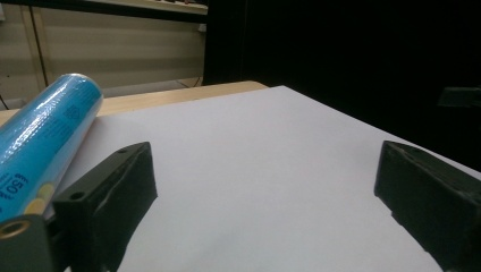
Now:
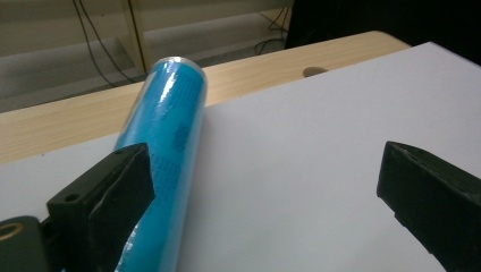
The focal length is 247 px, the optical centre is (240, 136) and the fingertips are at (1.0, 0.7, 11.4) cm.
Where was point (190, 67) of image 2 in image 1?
[89, 81]
